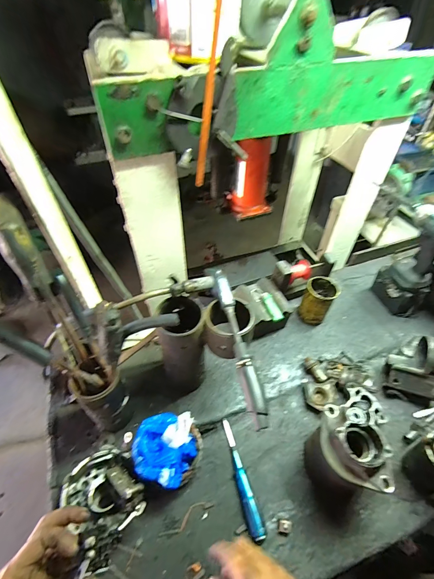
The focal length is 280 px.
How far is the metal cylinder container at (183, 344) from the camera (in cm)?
57.3
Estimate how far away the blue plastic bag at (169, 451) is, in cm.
50.6
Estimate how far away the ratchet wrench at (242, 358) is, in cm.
46.2
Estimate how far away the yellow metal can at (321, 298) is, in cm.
74.0
